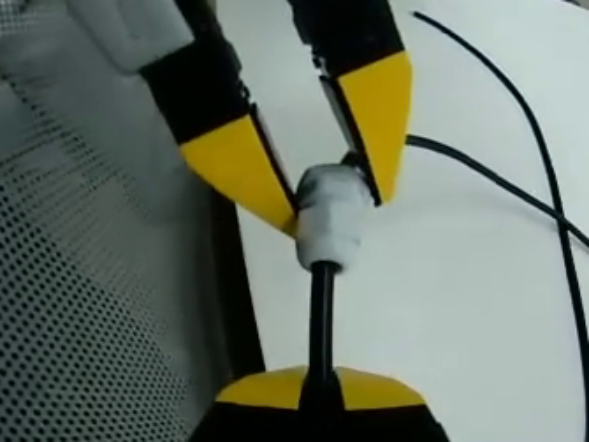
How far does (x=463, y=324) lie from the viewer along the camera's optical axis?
21.2 centimetres

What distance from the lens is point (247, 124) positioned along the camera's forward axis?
92 millimetres

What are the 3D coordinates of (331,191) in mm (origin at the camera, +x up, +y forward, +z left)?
(9, 105, -10)

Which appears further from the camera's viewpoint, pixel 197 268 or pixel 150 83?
pixel 197 268

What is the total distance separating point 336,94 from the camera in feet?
0.305

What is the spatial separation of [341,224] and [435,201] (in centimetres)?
17.7

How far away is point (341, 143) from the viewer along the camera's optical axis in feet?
0.884

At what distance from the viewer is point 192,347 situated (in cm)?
19.8

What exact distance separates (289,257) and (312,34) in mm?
155

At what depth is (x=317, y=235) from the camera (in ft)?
0.330

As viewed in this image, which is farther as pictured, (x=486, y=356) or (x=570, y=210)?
(x=570, y=210)

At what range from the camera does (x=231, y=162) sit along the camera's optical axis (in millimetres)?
98

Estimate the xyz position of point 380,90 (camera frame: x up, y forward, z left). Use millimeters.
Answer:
(34, 91, -22)

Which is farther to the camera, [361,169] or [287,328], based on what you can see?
[287,328]

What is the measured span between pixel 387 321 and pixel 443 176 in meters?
0.123

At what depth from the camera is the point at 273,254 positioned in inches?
8.80

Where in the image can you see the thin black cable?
(322, 317)

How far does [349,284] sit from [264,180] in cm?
13.3
